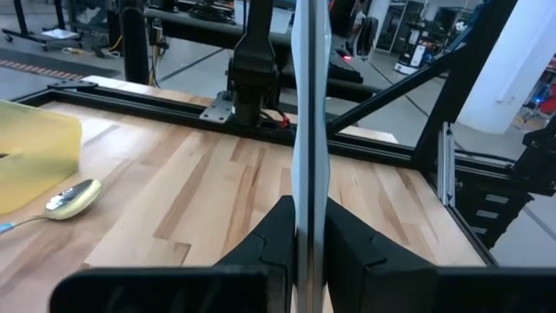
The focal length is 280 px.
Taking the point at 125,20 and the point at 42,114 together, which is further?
the point at 125,20

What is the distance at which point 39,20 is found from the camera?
3909 mm

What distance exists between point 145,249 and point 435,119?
0.509 meters

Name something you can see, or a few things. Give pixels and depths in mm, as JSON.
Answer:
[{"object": "light-blue-handled spoon", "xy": [72, 200], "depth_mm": 299}, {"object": "yellow bin", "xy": [35, 156], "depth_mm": 297}]

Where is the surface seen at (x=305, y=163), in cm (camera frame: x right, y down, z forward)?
(0.7, 0.1, 8.0)

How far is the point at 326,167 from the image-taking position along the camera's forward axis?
0.269 feet

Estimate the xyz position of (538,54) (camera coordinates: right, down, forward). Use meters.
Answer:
(2.919, -1.186, 3.159)

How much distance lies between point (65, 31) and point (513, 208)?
5.065 meters

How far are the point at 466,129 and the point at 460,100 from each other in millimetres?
3735

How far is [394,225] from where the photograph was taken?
392mm

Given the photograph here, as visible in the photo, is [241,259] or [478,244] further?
[478,244]

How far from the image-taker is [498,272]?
0.035 m

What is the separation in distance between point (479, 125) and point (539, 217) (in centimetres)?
182.9

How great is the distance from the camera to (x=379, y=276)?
5.5 cm

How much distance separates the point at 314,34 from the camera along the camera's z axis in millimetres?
76

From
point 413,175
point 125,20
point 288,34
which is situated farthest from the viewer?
point 125,20

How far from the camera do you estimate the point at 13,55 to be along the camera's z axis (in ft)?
10.032

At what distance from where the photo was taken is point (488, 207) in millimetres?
577
